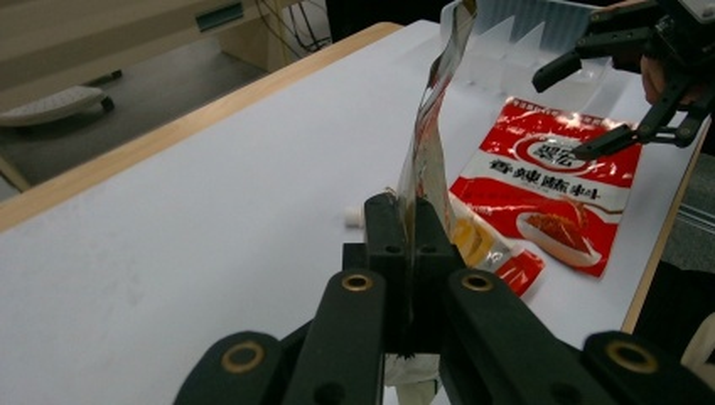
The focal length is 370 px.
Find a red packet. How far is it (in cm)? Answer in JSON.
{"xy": [550, 198], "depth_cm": 35.2}
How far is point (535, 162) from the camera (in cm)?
40.6
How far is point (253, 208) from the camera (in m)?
0.383
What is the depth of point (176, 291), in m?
0.317
